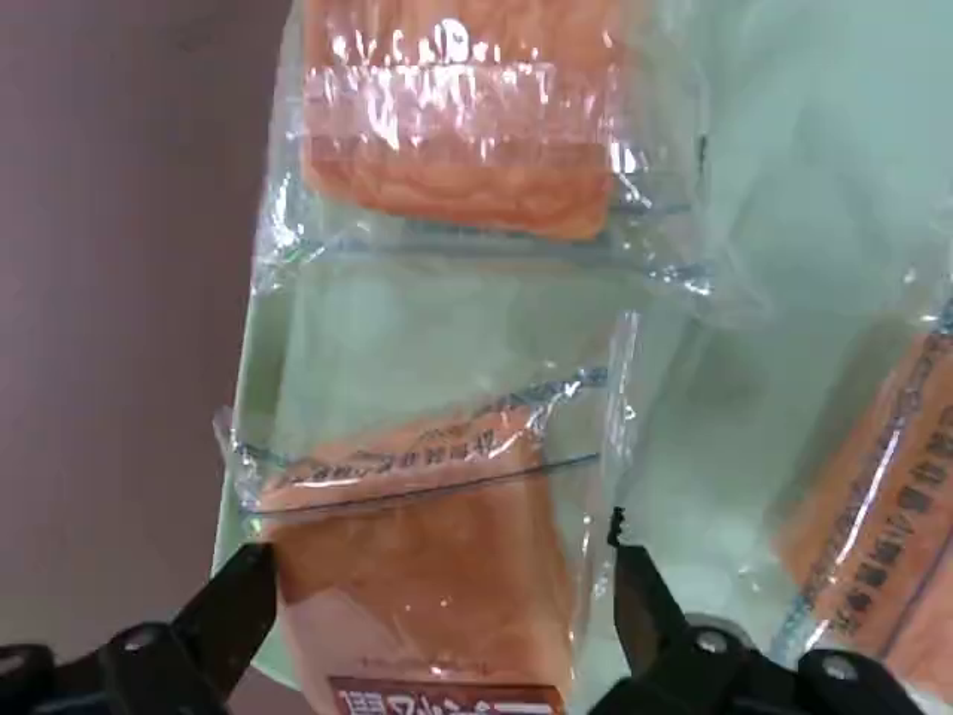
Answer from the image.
**Looking at the wrist feed, should the fingers be moved up or down to point at the red label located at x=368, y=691?**
Down.

